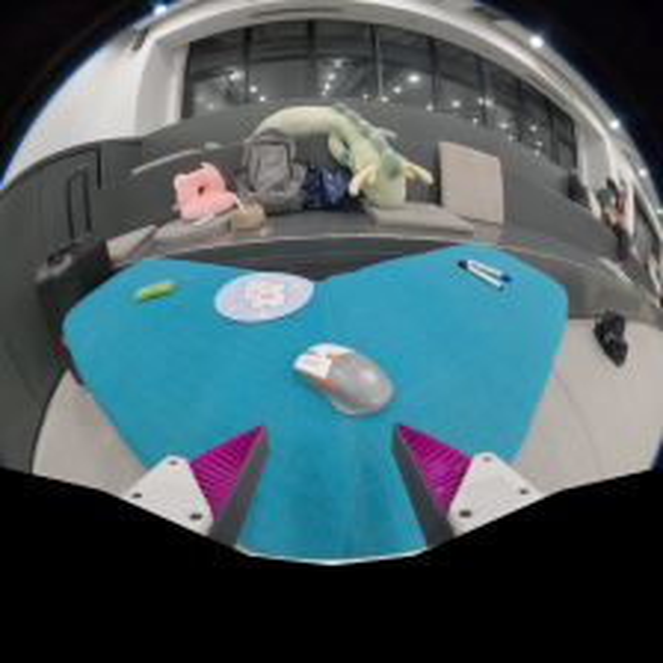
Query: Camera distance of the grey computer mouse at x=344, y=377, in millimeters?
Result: 280 millimeters
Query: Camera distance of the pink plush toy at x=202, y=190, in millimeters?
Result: 1061 millimeters
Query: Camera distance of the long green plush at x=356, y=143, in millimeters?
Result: 953 millimeters
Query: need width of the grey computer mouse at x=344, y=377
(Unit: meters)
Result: 0.064 meters
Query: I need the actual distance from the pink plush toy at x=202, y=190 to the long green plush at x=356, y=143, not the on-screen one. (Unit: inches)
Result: 31.2 inches
